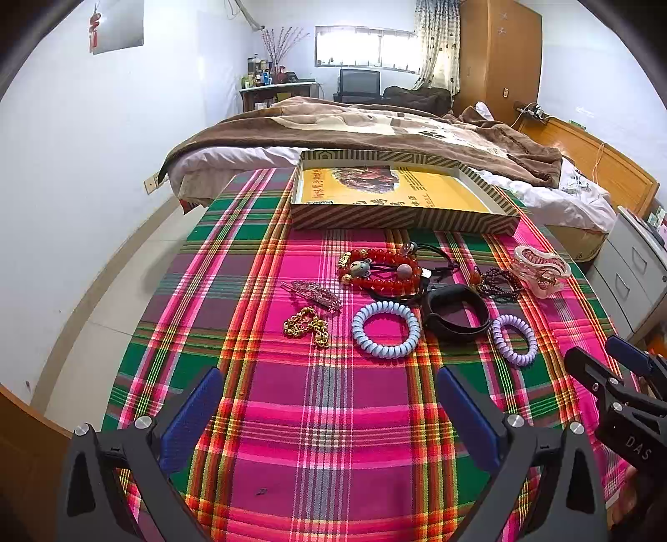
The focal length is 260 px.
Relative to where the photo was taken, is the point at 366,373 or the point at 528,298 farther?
the point at 528,298

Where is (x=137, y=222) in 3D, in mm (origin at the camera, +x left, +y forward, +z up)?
(1097, 1115, 392)

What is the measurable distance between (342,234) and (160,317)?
217mm

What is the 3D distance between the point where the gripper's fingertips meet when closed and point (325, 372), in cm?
5.2

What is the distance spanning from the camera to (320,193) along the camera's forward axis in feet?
1.20

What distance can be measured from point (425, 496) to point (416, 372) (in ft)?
0.30

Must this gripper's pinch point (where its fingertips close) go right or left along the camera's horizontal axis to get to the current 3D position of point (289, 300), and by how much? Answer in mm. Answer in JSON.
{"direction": "left", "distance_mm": 36}

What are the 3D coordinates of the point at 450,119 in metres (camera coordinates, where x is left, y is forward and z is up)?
(-0.975, 1.572, 1.404)

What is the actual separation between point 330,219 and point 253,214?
0.377ft

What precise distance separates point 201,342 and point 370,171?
402mm

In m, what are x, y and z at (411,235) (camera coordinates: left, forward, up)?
(-0.098, 0.297, 0.069)

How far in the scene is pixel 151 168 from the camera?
1122mm

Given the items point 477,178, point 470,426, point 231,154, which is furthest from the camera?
point 231,154

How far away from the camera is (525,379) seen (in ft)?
0.53

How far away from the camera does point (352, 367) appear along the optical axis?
179 millimetres

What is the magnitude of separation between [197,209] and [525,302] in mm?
1660

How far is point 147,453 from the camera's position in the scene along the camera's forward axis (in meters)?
0.05

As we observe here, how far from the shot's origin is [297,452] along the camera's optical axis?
0.446 ft

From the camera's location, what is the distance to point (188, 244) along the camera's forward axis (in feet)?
0.94

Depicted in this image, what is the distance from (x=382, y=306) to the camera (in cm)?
21.0

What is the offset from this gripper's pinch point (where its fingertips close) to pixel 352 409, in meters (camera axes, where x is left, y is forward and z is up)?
(-0.015, 0.027, -0.044)

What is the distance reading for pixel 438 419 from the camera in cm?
14.9

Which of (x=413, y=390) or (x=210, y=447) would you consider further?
(x=413, y=390)

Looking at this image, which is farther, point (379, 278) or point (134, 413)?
point (379, 278)

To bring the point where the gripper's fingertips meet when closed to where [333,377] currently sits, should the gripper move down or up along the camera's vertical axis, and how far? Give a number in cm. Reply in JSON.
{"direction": "down", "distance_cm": 2.6}

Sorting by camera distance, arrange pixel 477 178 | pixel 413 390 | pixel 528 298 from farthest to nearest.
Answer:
pixel 477 178 > pixel 528 298 > pixel 413 390

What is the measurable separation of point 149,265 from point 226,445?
4.128 ft
